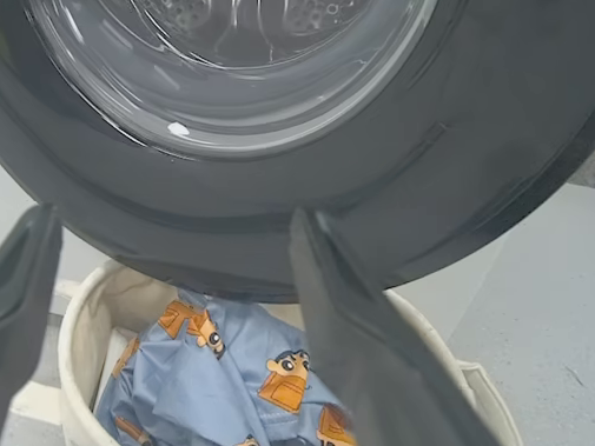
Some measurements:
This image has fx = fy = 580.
[request] Which object, the spot at pixel [196, 333] or the spot at pixel [370, 339], has more distance to the camera?
[reply] spot at pixel [196, 333]
[request] What distance separates the spot at pixel [493, 283] from the camera? (Unit: mm) Digits only.
[reply] 962
[request] Less than 250 mm from the camera: is that where the spot at pixel [211, 321] is?
[reply] no
